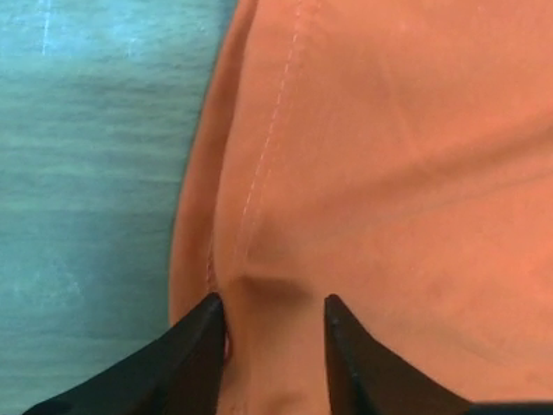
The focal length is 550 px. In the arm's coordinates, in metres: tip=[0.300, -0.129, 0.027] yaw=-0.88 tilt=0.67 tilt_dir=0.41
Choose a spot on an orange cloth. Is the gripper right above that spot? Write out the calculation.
Orange cloth: at (468, 134)
Spot straight below the gripper: (263, 294)
Gap right in the image ~ 0.063 m
Gap up in the image ~ 0.045 m
Image right, in the arm's axes = (cos(yaw), sin(yaw)) = (cos(-0.88), sin(-0.88)) = (0.637, -0.771)
Image up, in the arm's axes = (-sin(yaw), cos(yaw)) = (0.771, 0.637)
Move = gap right * image right + gap up * image up = 0.063 * (0.637, -0.771) + 0.045 * (0.771, 0.637) = (0.075, -0.020) m
New position = tip + move = (0.300, -0.129) + (0.075, -0.020) = (0.375, -0.149) m
Distance to move = sqrt(0.075**2 + (-0.020)**2) = 0.078 m
Lined up (within 0.02 m)? 0.078 >= 0.02, so no
